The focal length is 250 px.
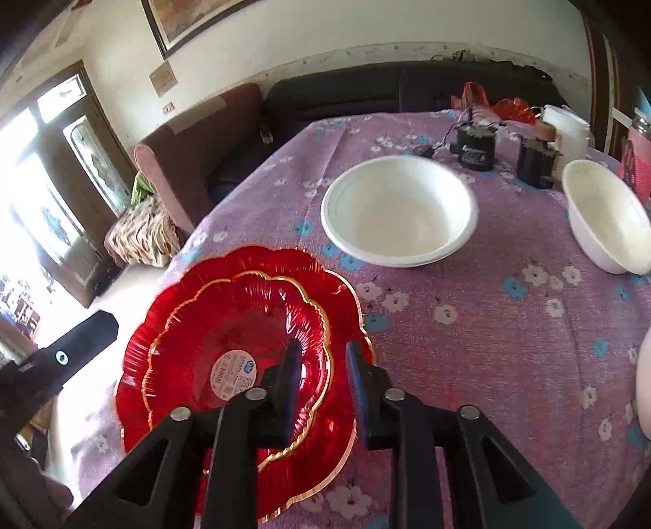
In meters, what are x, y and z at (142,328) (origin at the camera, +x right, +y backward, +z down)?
(-0.161, -0.179, 0.042)

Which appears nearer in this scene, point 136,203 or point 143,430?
point 143,430

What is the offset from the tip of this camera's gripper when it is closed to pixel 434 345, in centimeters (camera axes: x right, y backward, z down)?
(7.7, -2.8, 0.8)

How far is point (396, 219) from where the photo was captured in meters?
0.235

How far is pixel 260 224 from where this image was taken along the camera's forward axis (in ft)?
0.946

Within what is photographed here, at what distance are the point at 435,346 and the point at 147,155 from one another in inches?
51.20

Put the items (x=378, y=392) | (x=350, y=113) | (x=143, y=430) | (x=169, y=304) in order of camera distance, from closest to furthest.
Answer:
(x=378, y=392) < (x=143, y=430) < (x=169, y=304) < (x=350, y=113)

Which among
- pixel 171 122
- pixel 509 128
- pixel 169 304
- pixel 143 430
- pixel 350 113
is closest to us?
pixel 143 430

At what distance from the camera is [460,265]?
19.0 cm

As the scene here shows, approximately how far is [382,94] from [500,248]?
1277 millimetres

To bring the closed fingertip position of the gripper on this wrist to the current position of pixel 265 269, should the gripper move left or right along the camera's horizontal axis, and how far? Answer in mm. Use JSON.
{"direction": "left", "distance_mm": 45}

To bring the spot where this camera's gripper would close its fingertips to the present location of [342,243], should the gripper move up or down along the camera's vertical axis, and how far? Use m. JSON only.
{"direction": "up", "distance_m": 0.064}

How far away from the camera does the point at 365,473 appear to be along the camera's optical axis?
0.116 m

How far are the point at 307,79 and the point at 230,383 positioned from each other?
1.585m

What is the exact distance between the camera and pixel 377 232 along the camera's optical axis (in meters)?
0.231

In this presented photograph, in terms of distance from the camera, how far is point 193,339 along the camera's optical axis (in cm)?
19.9

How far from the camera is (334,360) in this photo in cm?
13.7

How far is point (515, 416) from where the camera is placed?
0.106m

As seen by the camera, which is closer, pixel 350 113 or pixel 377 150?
pixel 377 150

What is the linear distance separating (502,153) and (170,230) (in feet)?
5.017

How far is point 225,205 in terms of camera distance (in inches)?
13.49

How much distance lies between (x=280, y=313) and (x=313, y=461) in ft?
0.378

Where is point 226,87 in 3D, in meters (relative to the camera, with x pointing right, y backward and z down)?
(-0.735, -1.398, -1.490)

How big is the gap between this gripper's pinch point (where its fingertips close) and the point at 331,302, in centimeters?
3.6

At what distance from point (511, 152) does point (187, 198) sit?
1.316 meters

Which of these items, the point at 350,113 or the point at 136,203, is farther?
the point at 136,203

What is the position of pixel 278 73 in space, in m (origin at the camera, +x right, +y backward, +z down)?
(-0.296, -1.249, -1.406)
